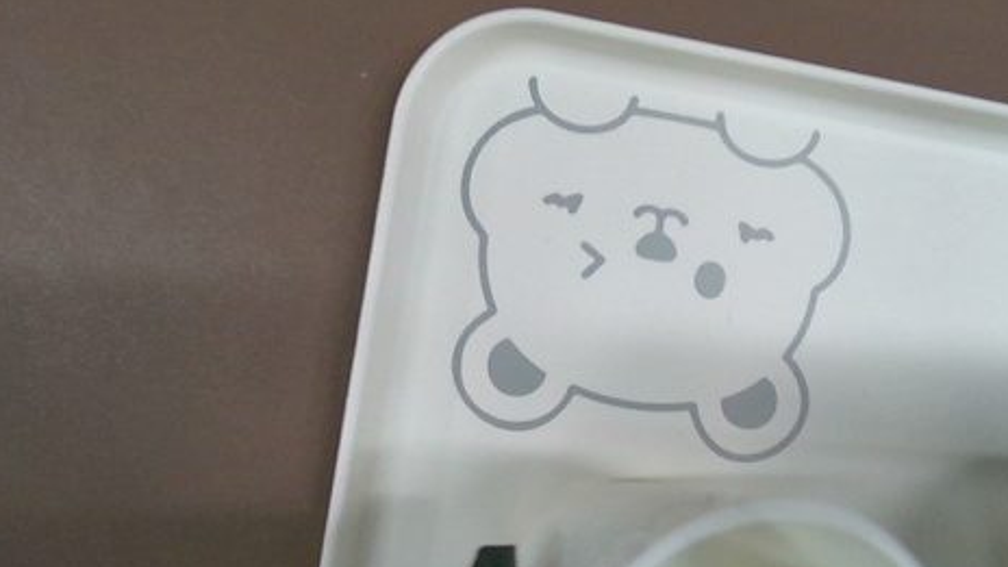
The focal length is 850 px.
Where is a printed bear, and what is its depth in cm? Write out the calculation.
Pixel: (657, 261)
Opposite edges: (481, 247), (813, 306)
Apparent span = √((813 − 481)² + (306 − 247)²) = 337 px
Real span ≈ 8.9 cm
Depth = focal length × real span / apparent span = 850 × 8.9 / 337 = 22.4 cm
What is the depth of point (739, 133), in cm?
22.3
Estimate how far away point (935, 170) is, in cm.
23.1
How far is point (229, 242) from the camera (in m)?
0.211
